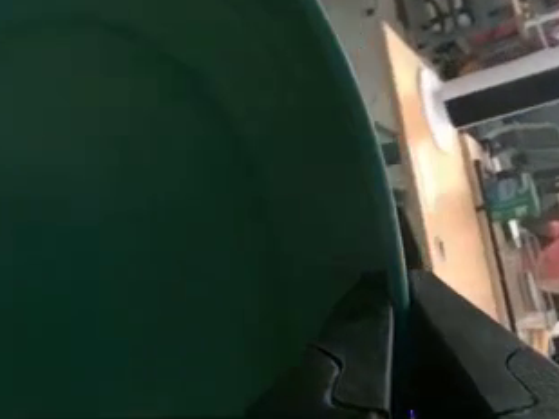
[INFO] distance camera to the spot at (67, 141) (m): 0.153
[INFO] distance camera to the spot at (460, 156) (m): 2.093
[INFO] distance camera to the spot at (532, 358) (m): 0.068
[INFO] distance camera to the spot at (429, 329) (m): 0.079
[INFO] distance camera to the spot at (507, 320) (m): 2.123
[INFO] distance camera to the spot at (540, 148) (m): 3.809
